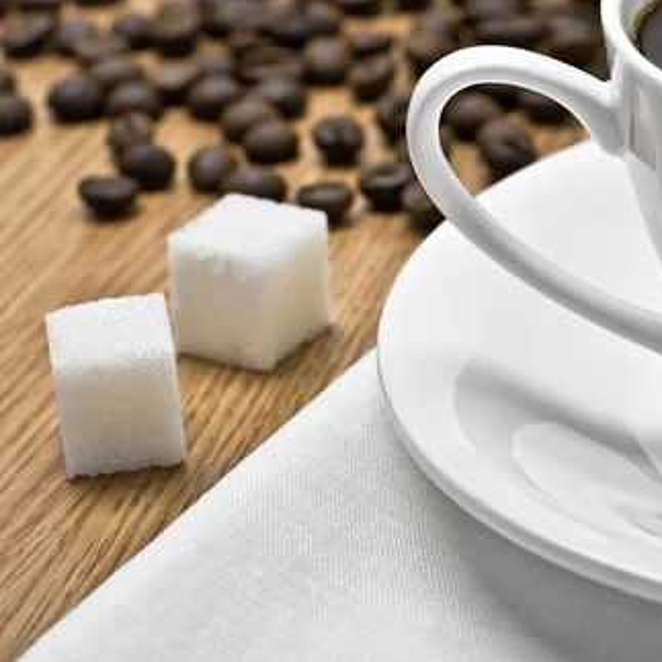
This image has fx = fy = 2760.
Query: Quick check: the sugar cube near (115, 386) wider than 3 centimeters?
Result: Nope.
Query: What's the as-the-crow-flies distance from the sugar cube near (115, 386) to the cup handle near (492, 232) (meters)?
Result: About 0.069 meters apart.
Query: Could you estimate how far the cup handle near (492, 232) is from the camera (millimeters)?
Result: Its depth is about 357 millimeters.
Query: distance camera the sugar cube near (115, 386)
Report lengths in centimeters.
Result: Its depth is about 39.2 centimeters.
